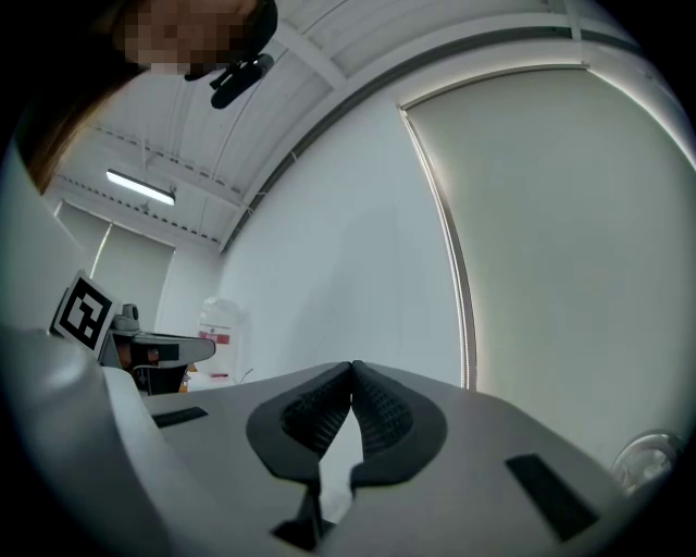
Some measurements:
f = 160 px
> Depth to the spot at (252, 221), please.
2.01 m
> Estimate depth: the spot at (228, 220).
2.75 m
> I'd like the distance from the camera to the spot at (309, 294).
0.54 m
